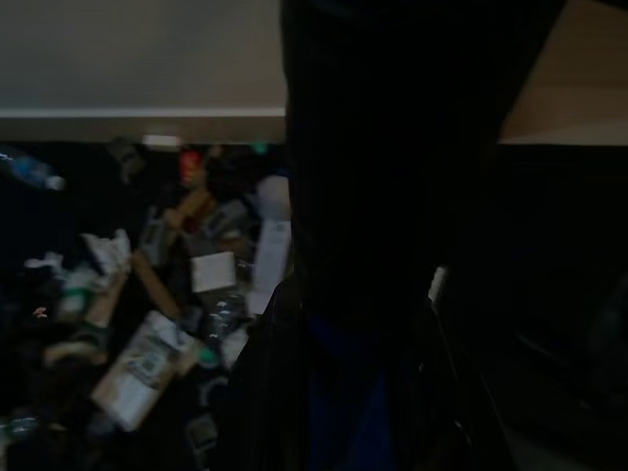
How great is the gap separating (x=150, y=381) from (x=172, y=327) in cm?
8.8

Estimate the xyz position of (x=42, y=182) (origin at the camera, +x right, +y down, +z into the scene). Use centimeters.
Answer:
(-51.9, -10.1, 79.4)

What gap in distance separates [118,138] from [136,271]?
0.30 m

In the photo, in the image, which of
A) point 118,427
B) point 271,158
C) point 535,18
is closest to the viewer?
point 535,18

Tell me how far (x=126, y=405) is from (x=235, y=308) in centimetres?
21.8

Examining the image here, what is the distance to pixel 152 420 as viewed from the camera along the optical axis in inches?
25.64

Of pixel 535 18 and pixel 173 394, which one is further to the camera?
pixel 173 394

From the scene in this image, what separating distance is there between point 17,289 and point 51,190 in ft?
0.73

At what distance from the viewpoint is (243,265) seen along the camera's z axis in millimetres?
725

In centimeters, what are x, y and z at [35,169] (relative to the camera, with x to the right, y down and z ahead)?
(-53.3, -12.7, 79.4)

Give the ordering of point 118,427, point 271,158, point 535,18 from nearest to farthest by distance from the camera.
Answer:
point 535,18 → point 118,427 → point 271,158

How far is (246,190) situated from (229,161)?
6.4cm

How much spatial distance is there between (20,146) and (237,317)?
1.951 feet

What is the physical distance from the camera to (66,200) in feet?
2.61

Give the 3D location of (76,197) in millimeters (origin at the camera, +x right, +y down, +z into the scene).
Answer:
(-455, -73, 798)

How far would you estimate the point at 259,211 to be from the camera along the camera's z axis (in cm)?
72.5

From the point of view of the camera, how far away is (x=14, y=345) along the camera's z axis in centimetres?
62.1

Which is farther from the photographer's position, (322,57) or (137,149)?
(137,149)

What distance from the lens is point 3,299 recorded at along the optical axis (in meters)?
0.64

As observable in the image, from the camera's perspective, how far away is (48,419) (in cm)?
61.5

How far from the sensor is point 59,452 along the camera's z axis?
610 mm

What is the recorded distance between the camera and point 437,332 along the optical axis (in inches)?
2.85

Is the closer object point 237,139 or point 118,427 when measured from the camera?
point 118,427
